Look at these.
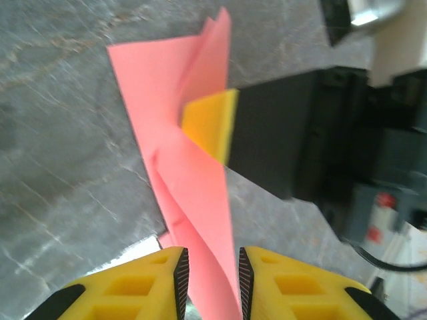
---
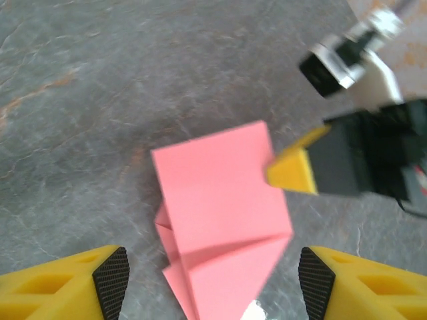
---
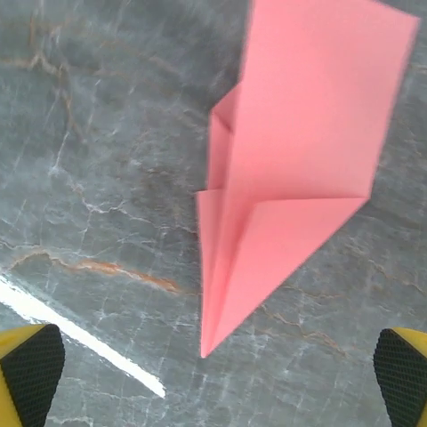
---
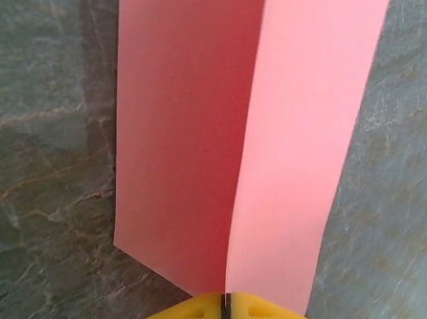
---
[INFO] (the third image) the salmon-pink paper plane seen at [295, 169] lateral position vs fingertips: 4.1 cm right
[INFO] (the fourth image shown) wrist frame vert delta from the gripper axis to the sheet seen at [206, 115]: 5.0 cm up
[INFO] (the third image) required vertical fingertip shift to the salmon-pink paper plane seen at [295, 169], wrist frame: 1.0 cm up
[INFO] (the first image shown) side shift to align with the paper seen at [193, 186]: 1.2 cm left
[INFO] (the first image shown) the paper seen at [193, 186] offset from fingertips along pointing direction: 6.4 cm
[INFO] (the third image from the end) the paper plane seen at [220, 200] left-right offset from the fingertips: 0.5 cm right
